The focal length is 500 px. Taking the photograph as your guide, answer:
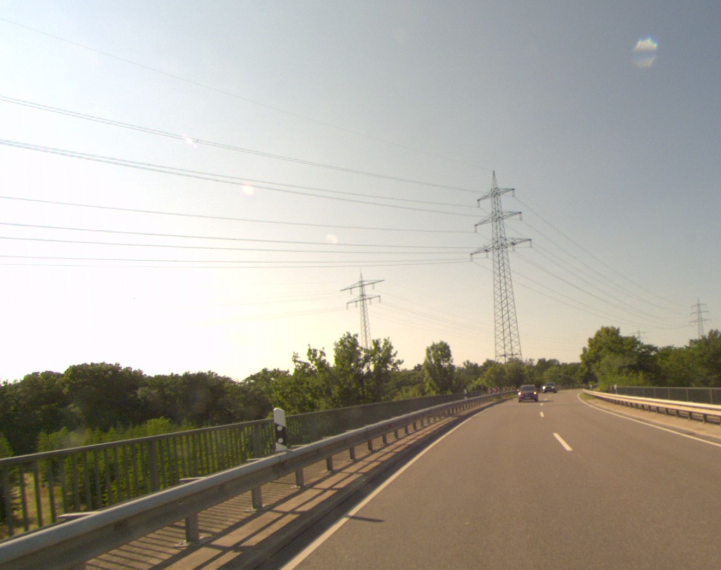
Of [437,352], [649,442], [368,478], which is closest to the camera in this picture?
[368,478]

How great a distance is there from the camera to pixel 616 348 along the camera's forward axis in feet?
176

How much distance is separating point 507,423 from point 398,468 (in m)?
14.2

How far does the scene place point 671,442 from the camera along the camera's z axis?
12.2 metres

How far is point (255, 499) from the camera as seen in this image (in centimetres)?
563

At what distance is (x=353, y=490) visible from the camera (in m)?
7.59

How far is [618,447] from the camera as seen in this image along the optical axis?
38.9 feet

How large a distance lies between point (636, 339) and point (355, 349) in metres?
40.5

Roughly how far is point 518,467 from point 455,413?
15.4 meters

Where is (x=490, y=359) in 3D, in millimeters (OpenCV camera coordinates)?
(17094, 9486, 64760)

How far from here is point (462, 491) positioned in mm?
7188

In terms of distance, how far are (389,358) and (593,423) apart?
10618 millimetres

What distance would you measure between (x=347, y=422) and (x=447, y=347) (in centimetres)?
4133

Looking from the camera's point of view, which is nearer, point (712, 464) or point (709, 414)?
point (712, 464)

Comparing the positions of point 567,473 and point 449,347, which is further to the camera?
point 449,347

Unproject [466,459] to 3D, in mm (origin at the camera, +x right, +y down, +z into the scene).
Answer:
(2242, 3742, 10355)

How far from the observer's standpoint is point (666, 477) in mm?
7786

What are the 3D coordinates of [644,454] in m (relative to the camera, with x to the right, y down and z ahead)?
(6.79, 3.96, 10.50)

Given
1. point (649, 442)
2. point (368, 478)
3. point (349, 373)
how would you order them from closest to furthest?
point (368, 478) < point (649, 442) < point (349, 373)

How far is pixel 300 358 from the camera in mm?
28427

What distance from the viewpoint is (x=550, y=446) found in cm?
1298

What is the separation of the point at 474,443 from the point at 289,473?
7.88 metres

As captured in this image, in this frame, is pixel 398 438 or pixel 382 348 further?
pixel 382 348
